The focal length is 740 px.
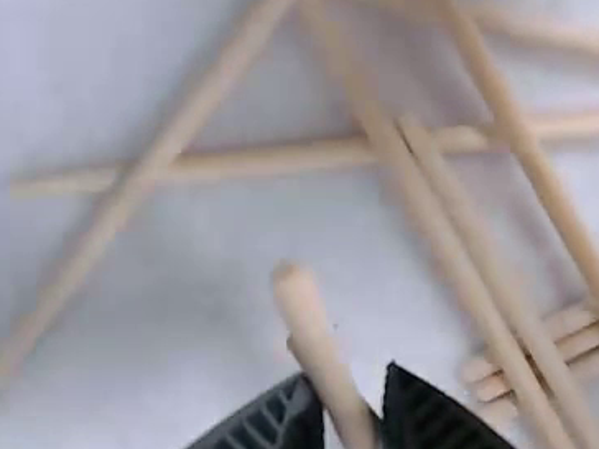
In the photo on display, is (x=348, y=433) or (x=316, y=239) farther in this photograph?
(x=316, y=239)

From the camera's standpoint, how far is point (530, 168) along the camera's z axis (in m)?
0.152

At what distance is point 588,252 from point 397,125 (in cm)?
5.0

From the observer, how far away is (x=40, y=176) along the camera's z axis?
17.9cm

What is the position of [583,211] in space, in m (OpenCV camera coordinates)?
(0.060, -0.003, 0.153)

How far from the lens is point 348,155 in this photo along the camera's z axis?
6.28 inches

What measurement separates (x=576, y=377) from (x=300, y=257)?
0.069 metres

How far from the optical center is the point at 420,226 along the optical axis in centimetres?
16.1

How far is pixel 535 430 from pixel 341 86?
0.301 ft

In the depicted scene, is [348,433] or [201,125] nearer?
[348,433]

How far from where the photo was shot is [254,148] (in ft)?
0.545

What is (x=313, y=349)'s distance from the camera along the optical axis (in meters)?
0.126

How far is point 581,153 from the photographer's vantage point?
15.0cm

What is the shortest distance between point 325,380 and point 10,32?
0.347 ft

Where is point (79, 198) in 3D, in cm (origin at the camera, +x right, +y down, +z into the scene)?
(-5.1, -0.6, 18.0)

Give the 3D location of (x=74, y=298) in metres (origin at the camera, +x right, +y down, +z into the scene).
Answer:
(-0.054, 0.018, 0.186)

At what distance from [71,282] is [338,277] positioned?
65 mm

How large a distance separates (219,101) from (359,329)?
60 mm

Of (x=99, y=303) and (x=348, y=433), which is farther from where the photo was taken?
(x=99, y=303)

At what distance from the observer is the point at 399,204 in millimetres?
160

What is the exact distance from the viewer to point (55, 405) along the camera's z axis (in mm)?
194
